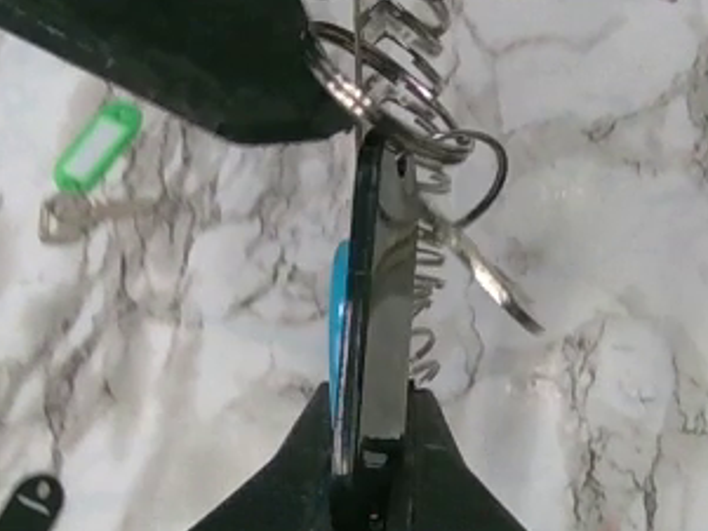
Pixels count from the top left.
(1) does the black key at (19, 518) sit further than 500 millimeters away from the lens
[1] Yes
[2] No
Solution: 2
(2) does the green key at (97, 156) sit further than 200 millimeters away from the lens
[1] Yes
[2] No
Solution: 1
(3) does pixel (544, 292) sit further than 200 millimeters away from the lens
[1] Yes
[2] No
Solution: 1
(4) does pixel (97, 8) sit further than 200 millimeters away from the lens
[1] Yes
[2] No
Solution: 2
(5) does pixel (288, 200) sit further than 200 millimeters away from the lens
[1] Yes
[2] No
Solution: 1
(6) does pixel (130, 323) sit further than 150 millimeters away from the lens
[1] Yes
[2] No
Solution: 1
